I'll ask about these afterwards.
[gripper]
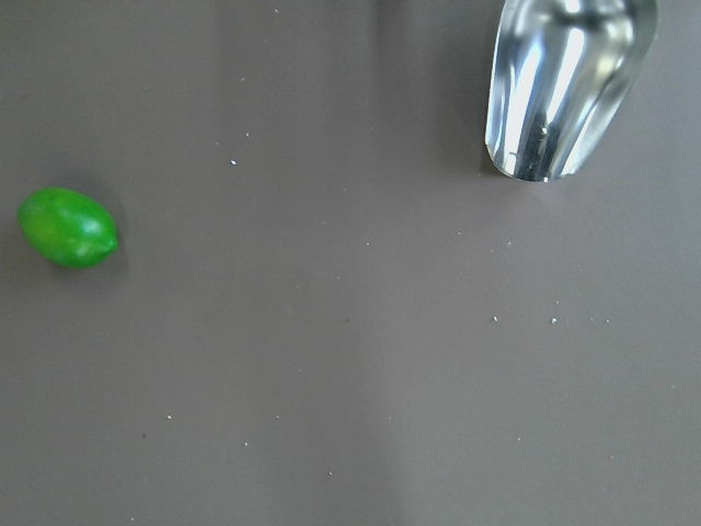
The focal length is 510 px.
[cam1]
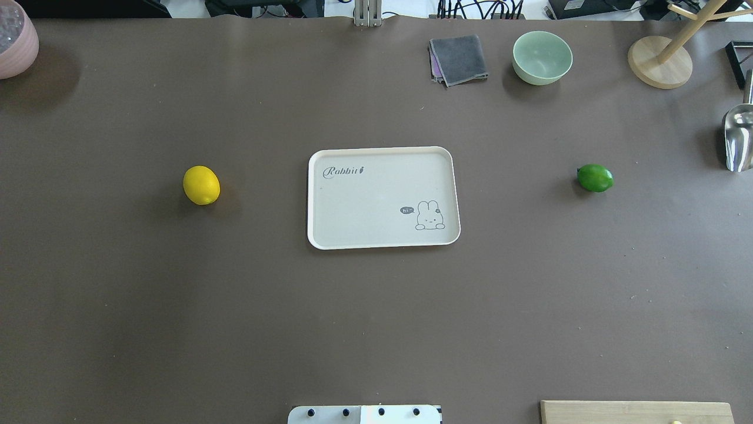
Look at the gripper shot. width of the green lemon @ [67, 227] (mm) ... 67
